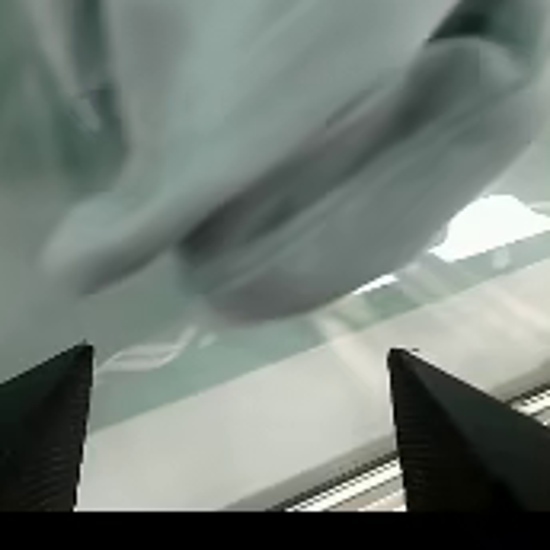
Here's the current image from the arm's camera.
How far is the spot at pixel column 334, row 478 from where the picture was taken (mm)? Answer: 275 mm.
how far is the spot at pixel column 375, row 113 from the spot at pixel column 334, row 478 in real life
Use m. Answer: 0.13 m.
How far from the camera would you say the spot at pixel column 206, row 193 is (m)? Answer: 0.21 m.
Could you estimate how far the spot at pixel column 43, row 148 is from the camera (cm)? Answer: 19 cm.
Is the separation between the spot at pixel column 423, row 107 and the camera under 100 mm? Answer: Nope.
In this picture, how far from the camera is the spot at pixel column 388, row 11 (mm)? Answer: 218 mm.
